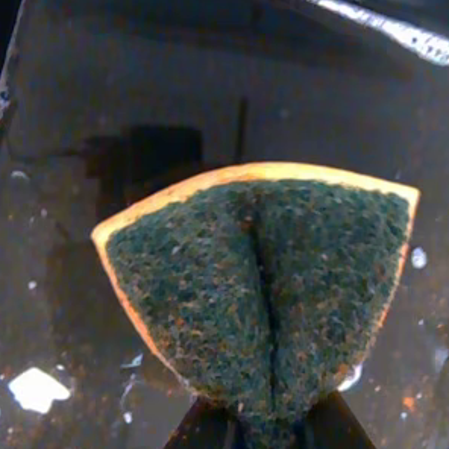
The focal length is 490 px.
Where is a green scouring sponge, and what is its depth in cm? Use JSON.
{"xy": [254, 257], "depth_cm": 8.0}
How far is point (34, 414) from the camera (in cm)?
13.5
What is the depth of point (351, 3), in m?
0.142
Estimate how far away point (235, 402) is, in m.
0.073
